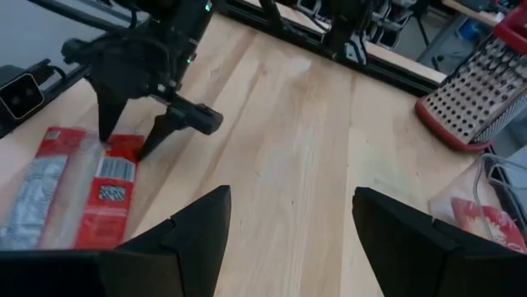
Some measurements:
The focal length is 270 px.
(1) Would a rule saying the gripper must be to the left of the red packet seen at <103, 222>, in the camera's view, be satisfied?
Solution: No.
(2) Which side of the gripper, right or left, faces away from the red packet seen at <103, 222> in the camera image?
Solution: Right.
